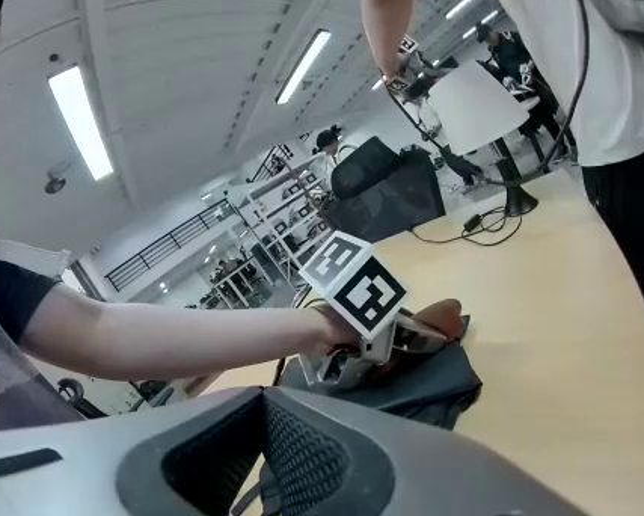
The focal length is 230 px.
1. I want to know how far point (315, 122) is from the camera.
4.8 m
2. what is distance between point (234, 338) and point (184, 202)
4.5 m
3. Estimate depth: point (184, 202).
3.7 m
